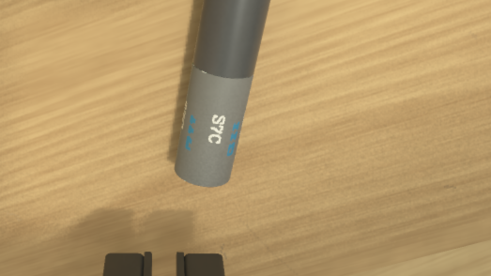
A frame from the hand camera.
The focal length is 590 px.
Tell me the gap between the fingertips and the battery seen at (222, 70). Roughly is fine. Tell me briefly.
About 5 cm straight-line.
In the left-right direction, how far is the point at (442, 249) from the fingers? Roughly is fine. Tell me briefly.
From here, 8 cm right.
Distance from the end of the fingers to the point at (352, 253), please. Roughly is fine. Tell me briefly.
My estimate: 6 cm.
